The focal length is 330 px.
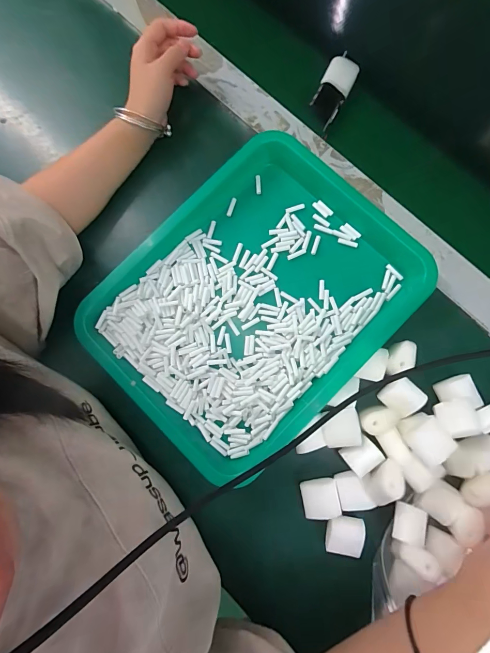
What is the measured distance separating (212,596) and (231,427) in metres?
0.142

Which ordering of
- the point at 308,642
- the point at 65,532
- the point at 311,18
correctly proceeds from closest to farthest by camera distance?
the point at 65,532 → the point at 308,642 → the point at 311,18

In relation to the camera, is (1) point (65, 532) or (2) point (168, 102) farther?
(2) point (168, 102)

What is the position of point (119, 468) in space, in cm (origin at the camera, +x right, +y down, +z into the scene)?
(-10.7, 12.1, 28.0)

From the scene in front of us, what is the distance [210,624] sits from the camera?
0.251 m

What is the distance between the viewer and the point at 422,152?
17.70 inches

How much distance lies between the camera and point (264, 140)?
0.375 m

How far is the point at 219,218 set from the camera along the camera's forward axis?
390 millimetres

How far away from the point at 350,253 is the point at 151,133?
275 millimetres

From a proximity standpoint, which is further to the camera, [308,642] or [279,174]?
[279,174]

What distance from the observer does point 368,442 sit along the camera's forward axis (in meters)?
0.331

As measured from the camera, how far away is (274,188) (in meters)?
0.393

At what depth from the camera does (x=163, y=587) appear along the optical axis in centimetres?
23.0

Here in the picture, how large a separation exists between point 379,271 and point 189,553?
0.339 meters

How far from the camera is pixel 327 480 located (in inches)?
13.57

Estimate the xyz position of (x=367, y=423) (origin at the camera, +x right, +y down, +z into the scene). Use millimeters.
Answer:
(123, 98, 330)

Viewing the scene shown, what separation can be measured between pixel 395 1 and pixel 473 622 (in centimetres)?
116.3

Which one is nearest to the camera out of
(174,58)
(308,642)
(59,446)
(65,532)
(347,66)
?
(65,532)

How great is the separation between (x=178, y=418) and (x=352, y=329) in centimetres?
21.4

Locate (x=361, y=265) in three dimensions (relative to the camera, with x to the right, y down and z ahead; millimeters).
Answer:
(133, -70, 377)

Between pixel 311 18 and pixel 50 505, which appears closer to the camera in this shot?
pixel 50 505

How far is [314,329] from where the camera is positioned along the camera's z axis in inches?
14.33

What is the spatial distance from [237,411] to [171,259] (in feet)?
0.614
